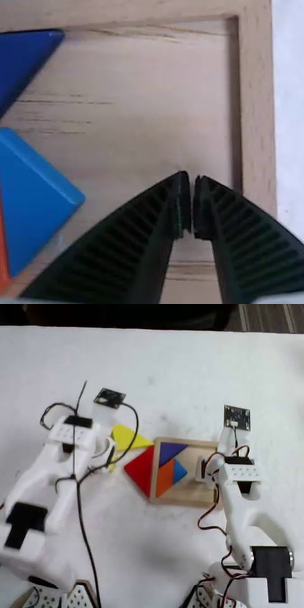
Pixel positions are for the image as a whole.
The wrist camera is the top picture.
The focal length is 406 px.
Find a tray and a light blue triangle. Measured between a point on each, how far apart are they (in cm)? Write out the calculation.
Tray: pixel (256, 91), depth ≈ 12.7 cm
Light blue triangle: pixel (32, 199), depth ≈ 13.3 cm
Difference in the image plane ≈ 8.1 cm
Depth difference = 13.3 − 12.7 = 0.6 cm
Straight-line distance = √(difference in the image plane² + depth difference²) = √(8.1² + 0.6²) = 8.1 cm
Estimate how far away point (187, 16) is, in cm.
12.7
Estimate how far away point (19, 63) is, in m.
0.130
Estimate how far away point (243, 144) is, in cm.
12.9
